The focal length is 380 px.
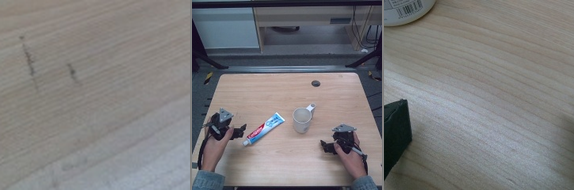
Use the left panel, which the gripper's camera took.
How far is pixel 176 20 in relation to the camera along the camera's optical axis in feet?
0.69

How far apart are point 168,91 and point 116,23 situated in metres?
0.05

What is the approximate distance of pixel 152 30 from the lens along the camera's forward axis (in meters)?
0.21

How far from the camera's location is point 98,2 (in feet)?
0.74

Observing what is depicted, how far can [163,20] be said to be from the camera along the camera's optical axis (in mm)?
211

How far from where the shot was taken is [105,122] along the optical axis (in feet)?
0.63

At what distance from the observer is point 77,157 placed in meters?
0.19

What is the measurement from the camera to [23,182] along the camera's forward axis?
18.6 centimetres

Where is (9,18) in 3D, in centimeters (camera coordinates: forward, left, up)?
(23.4, 5.2, 4.8)

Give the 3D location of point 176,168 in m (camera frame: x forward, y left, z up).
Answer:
(0.174, -0.038, -0.033)

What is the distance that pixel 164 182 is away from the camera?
0.17 meters

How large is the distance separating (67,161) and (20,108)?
4.0 cm

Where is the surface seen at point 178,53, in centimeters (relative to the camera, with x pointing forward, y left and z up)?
(20.0, -4.5, 2.3)

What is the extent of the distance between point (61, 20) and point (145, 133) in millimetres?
88

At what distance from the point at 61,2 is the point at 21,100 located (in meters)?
0.07

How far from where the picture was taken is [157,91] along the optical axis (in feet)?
0.63

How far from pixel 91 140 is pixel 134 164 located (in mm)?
25
